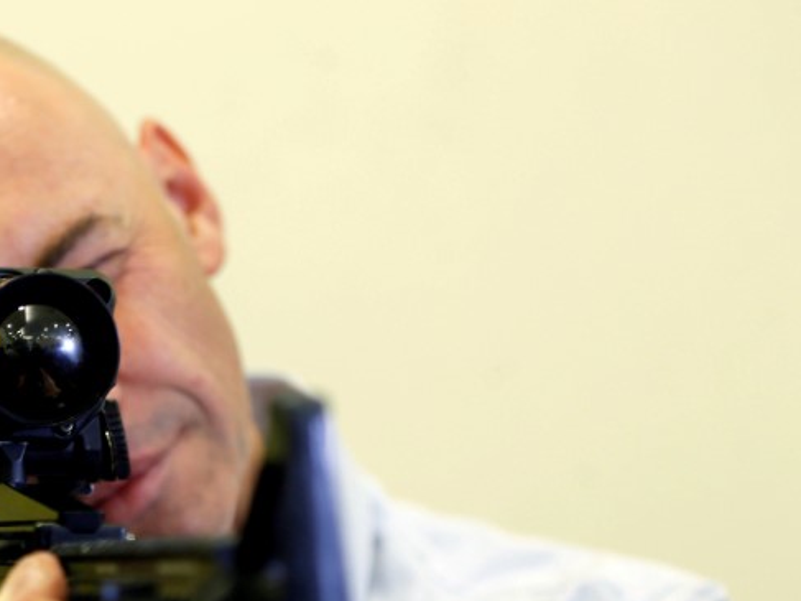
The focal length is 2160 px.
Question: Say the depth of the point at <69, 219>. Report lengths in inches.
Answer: 33.4

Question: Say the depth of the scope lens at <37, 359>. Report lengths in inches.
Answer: 25.1

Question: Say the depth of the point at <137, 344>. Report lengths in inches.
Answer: 33.4

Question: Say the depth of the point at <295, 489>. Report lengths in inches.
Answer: 20.3

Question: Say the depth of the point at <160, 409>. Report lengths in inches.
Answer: 33.5

